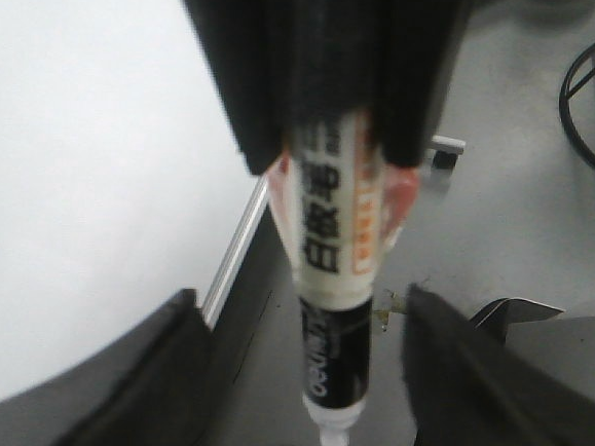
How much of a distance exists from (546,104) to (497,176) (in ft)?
0.807

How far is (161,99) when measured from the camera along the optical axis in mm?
369

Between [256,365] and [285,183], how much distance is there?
1.027 metres

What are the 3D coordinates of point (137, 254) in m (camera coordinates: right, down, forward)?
(-0.114, 0.022, 0.362)

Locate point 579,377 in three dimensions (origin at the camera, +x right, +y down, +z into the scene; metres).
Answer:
(0.313, 0.171, 0.562)

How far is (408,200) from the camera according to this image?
9.3 cm

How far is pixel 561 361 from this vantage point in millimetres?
612

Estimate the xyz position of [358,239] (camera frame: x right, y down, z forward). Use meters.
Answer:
(0.010, 0.003, 0.083)

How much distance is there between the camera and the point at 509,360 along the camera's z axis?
87mm

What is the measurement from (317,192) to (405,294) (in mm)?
1044

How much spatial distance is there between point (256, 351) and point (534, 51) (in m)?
1.048

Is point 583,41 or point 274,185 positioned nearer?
point 274,185

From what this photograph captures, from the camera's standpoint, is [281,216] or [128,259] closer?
[281,216]

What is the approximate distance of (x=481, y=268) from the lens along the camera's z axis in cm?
108.1

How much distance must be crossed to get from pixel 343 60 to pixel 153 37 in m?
0.339

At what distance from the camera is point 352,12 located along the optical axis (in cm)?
5.8

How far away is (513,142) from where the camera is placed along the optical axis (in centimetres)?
121.4

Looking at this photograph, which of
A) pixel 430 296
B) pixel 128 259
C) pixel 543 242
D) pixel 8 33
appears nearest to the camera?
pixel 430 296

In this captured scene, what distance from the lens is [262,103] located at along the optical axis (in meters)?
0.071

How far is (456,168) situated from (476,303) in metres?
0.340

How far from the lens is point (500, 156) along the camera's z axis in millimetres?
1203

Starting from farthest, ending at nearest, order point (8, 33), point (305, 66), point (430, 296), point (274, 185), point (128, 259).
1. point (128, 259)
2. point (8, 33)
3. point (430, 296)
4. point (274, 185)
5. point (305, 66)
